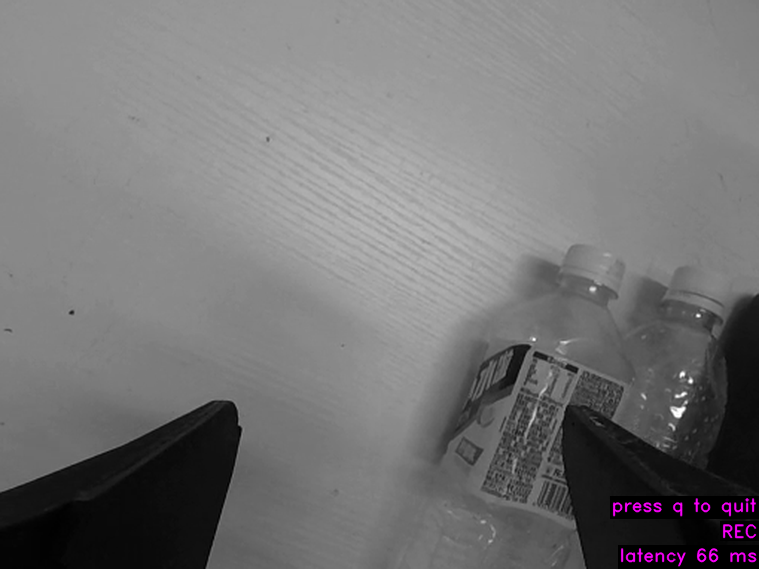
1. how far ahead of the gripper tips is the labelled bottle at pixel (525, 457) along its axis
4.5cm
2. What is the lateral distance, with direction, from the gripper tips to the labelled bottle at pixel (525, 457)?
5.3cm right
